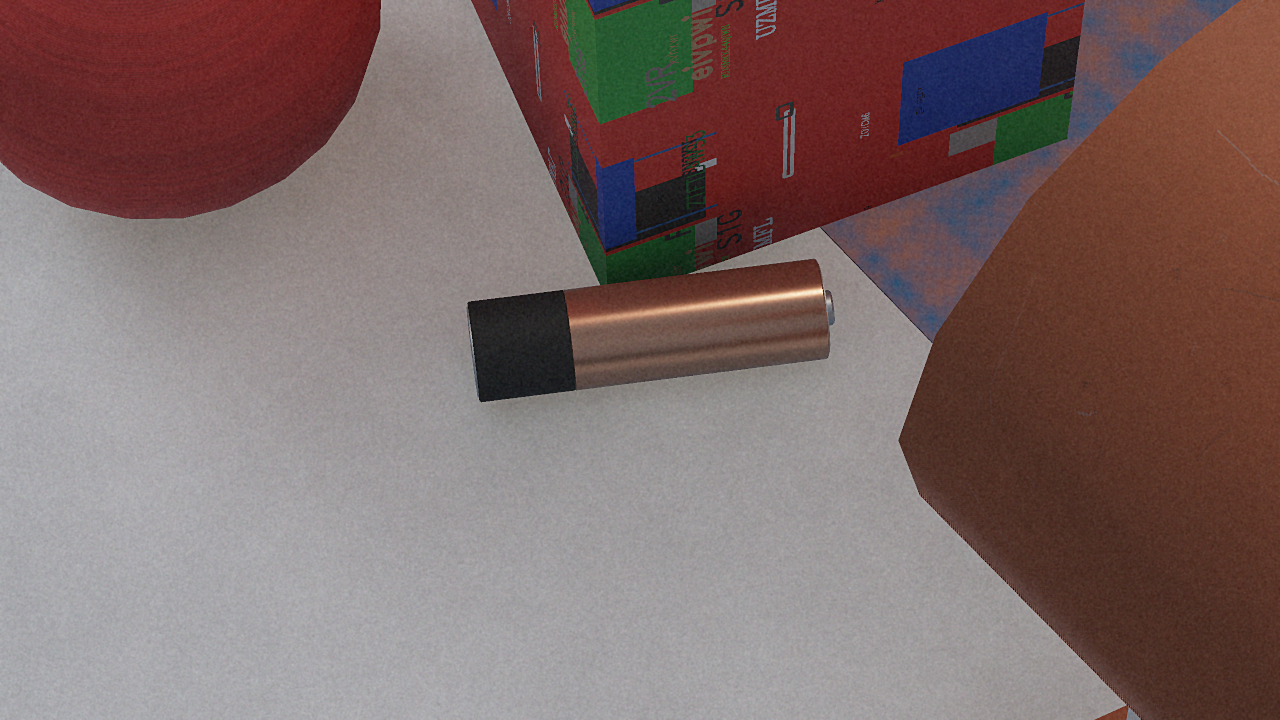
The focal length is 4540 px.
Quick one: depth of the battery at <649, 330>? It's 633 millimetres away.
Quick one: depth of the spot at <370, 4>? It's 634 millimetres away.
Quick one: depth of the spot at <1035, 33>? It's 631 millimetres away.
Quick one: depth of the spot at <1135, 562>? It's 414 millimetres away.
